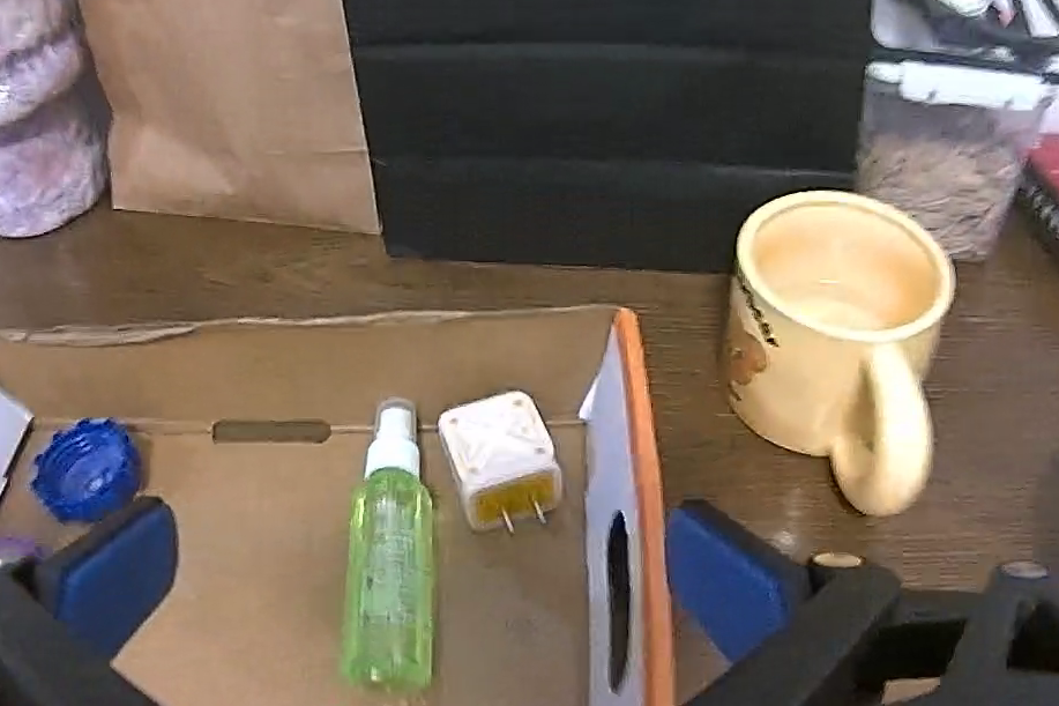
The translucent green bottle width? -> 1.2 inches
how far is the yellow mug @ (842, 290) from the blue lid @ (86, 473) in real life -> 14.0 inches
